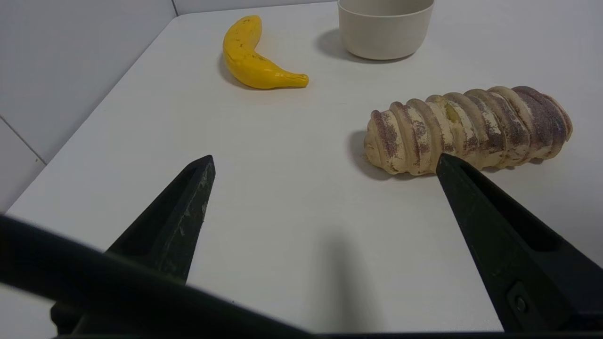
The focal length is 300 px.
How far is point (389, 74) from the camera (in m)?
0.35
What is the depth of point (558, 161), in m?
0.23
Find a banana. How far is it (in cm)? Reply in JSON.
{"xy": [252, 58], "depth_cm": 33.3}
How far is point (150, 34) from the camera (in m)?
0.48
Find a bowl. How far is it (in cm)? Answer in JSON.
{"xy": [386, 27], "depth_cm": 32.9}
